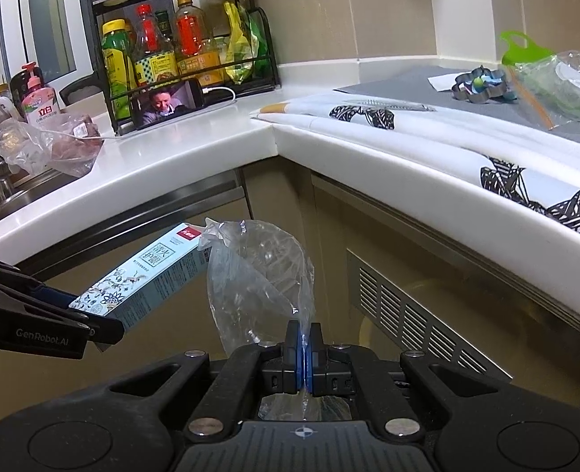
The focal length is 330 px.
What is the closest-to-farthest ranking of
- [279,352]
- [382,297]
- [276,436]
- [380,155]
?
[276,436] < [279,352] < [380,155] < [382,297]

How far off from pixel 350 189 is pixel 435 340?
0.165m

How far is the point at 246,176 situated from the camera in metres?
0.396

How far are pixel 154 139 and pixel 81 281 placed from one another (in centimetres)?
25.5

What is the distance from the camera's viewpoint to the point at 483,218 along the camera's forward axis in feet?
0.530

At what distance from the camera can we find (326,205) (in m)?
0.373

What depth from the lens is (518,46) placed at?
36.2cm

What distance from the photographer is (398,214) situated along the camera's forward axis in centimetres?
26.7

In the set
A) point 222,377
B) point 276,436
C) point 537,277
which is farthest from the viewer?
point 537,277

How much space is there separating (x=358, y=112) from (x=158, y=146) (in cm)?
27.5

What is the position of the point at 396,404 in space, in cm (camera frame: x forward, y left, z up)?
(6.2, -2.2, -3.6)

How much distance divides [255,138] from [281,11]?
484 millimetres

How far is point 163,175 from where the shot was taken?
1.170 ft

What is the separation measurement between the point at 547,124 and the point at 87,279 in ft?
1.746

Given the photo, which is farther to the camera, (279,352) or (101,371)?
(101,371)

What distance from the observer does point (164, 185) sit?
1.184ft

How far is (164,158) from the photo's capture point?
1.178 ft

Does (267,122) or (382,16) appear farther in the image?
(382,16)

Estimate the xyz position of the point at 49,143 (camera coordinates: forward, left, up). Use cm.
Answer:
(55.1, 50.9, 20.1)

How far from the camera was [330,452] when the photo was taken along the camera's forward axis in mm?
48

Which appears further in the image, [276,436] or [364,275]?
[364,275]

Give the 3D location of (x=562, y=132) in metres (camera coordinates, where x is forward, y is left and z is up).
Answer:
(0.229, -0.257, 0.105)

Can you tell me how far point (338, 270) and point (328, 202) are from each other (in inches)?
3.77
